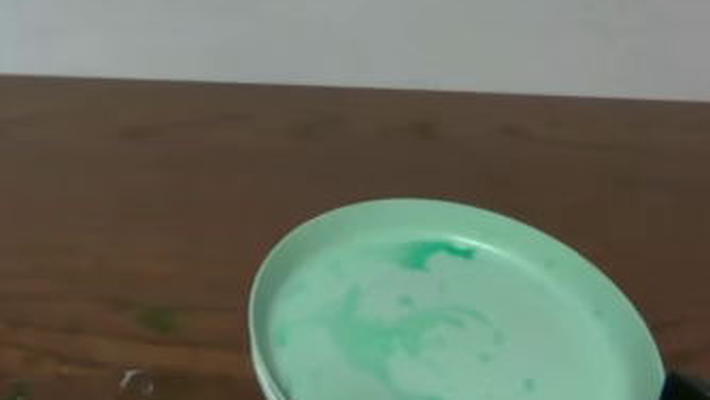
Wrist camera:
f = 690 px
Query: the depth at the spot at pixel (134,352)?
Result: 33 centimeters.
Query: the depth at the spot at pixel (353,37)?
Result: 59 centimeters.
Query: the depth at the spot at pixel (186,175)?
Result: 47 centimeters.
Query: the depth at the spot at pixel (370,103)?
Result: 59 centimeters.
Query: the depth at the spot at pixel (83,311)?
Result: 35 centimeters.
